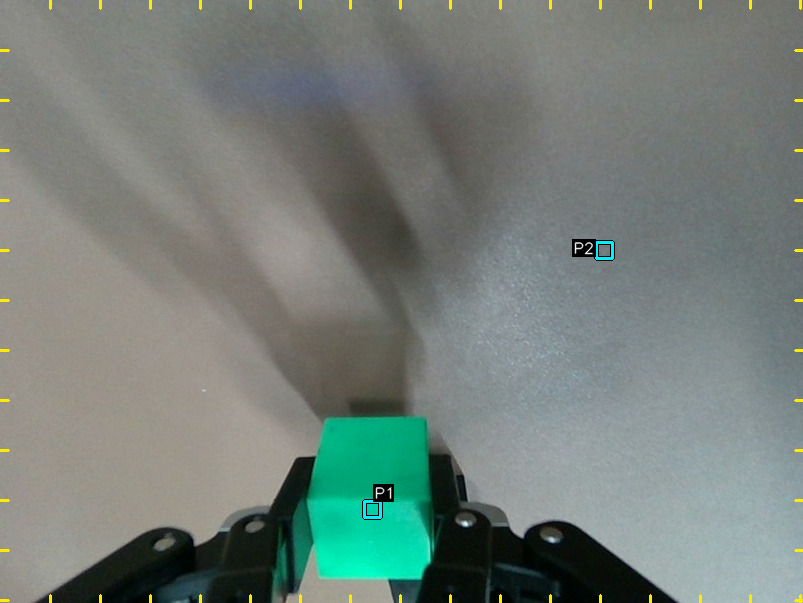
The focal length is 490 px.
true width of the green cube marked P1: 3.5 cm
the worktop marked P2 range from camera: 15.1 cm
